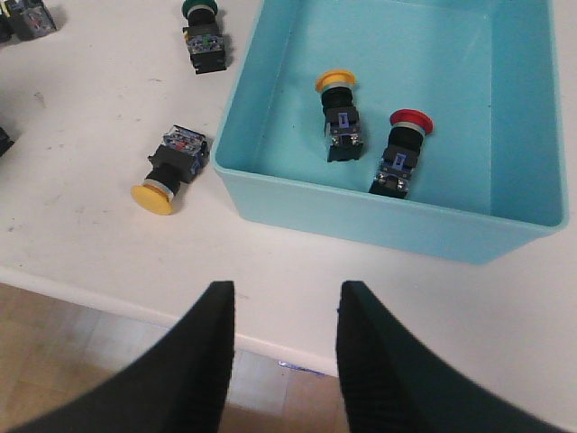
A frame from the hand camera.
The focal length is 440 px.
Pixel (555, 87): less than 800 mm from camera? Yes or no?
Yes.

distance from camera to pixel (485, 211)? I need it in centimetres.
39.7

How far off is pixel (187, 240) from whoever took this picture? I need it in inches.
15.1

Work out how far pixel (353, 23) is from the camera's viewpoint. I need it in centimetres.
49.0

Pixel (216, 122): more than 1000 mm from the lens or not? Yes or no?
No.

